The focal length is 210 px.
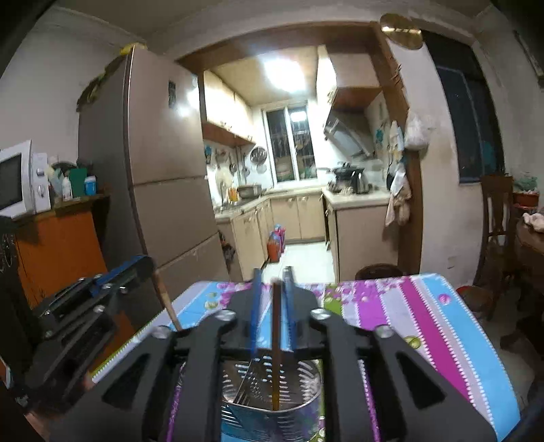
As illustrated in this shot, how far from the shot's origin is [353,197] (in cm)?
164.3

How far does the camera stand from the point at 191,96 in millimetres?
999

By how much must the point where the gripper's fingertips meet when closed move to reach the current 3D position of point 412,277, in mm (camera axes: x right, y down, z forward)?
(386, 108, 343)

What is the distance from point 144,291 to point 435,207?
1.740m

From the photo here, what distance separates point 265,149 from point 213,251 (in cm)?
254.0

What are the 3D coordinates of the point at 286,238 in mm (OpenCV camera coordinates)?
(196, 208, 3150)

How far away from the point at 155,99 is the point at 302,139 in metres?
2.885

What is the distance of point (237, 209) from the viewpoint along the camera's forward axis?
1.940 meters

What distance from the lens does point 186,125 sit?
3.205 ft

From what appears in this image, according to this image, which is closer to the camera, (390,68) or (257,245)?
(390,68)

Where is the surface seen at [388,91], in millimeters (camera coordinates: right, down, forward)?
(820, -957, 1097)

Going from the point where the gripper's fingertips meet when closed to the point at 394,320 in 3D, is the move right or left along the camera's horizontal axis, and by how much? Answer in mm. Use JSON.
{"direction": "right", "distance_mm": 249}

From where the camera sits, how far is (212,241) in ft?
3.880

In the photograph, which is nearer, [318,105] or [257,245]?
[257,245]

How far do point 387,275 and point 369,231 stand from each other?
1.249 ft

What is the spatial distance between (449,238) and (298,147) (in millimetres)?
2762

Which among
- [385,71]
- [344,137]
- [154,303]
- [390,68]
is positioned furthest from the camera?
[344,137]

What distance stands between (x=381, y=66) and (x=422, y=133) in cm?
60.9

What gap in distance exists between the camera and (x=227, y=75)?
75.55 inches

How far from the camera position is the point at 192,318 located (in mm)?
468

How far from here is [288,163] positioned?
3407 mm

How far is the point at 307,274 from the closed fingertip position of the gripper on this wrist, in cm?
211.8

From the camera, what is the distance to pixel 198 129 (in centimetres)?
109.7

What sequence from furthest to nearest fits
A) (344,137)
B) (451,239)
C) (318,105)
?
(318,105)
(344,137)
(451,239)

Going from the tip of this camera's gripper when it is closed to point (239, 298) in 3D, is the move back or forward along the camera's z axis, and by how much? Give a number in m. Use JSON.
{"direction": "back", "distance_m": 0.033}

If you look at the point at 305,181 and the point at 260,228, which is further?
the point at 305,181

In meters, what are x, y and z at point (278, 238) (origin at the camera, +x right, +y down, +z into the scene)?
(0.073, 0.183, 2.771)
